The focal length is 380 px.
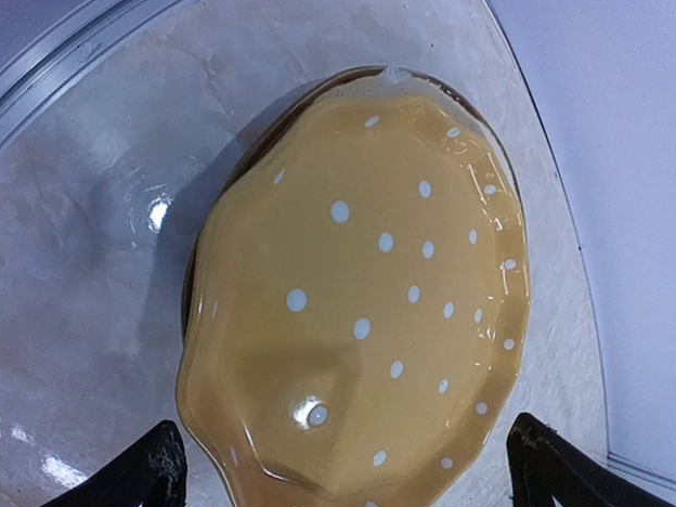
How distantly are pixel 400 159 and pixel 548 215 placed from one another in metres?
0.20

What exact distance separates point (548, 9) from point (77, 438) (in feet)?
1.27

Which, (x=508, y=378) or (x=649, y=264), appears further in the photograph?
(x=649, y=264)

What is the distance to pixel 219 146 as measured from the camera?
5.56 inches

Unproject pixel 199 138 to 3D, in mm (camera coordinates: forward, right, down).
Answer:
(136, -53, -44)

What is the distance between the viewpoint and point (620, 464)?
2.294 feet

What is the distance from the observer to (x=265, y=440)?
0.12 meters

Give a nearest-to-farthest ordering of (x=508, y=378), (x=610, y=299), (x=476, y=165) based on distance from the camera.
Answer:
(x=476, y=165) → (x=508, y=378) → (x=610, y=299)

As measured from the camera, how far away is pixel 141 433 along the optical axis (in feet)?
0.44

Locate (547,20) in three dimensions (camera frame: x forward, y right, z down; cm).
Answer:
(22.7, 16.2, -18.1)

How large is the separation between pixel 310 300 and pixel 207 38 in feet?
0.37

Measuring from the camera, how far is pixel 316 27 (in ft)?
0.51

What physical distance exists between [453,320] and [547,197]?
0.564 feet

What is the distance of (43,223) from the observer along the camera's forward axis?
0.354ft

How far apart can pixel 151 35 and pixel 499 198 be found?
18.3 cm

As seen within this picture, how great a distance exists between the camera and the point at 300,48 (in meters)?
0.15

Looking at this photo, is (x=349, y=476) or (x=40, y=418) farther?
(x=349, y=476)

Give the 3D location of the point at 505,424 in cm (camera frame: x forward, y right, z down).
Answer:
(29.2, 14.7, 15.0)

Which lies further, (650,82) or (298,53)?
(650,82)

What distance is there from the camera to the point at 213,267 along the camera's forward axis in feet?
0.34

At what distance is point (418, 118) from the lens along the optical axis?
5.90 inches

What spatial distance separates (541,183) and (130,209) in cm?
28.4

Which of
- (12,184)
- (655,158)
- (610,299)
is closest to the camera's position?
(12,184)
